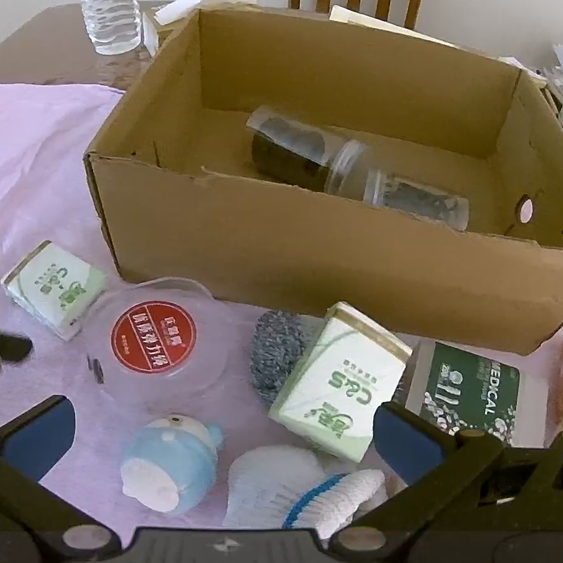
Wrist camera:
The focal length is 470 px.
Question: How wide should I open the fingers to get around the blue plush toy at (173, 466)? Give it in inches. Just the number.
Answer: 1.7

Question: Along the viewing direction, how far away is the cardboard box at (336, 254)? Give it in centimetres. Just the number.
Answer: 22.9

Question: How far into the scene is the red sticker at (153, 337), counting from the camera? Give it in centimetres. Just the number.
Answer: 23.7

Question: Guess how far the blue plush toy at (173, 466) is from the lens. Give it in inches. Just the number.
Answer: 7.7

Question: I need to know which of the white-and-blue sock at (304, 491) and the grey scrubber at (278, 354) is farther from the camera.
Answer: grey scrubber

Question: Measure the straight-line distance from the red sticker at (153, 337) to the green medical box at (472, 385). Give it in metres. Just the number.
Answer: 0.170

